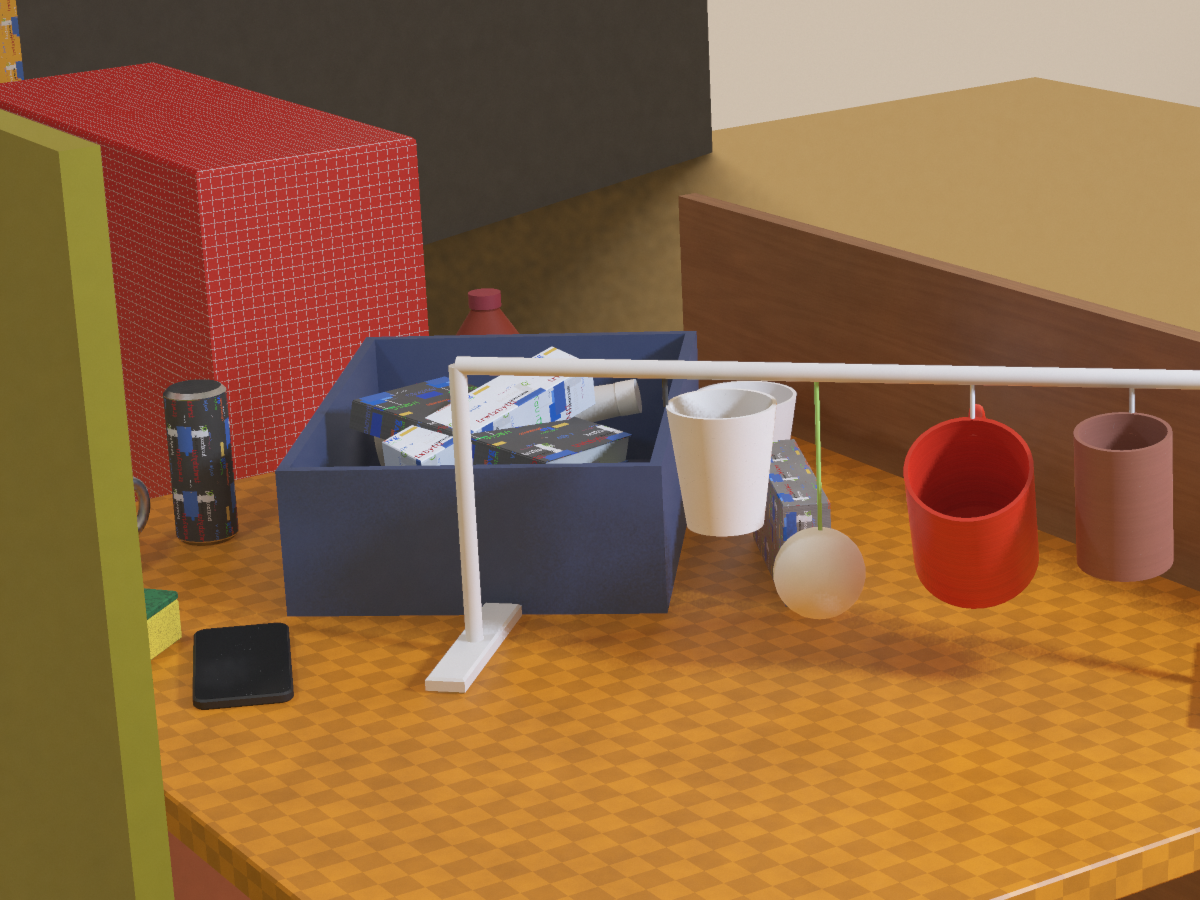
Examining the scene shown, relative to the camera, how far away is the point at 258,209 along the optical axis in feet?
11.225

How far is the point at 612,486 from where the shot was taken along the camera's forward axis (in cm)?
219.1

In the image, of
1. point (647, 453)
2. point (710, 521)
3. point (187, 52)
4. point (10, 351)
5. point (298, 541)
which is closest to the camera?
point (10, 351)

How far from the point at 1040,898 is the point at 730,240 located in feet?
3.645

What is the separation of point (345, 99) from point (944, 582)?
14.945 feet

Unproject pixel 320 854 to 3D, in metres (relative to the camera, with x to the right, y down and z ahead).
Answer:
(-0.178, 0.258, 1.826)

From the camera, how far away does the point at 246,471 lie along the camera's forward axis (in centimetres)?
349.3

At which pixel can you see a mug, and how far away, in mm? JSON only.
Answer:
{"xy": [972, 486], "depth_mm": 2069}

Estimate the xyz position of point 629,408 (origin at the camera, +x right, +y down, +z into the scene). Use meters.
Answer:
(0.026, -0.036, 2.477)

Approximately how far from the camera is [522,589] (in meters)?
2.223

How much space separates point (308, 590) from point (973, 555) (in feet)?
1.807

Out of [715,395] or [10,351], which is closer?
[10,351]

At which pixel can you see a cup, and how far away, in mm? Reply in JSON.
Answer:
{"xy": [723, 457], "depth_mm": 2029}

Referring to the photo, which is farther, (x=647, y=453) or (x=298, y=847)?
(x=647, y=453)

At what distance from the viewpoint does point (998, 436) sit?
2009 mm

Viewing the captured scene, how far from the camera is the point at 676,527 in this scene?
2313 mm

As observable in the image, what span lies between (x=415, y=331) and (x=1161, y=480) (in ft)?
5.755

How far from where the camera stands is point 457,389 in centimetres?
208.5

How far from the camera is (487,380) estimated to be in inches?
101.78
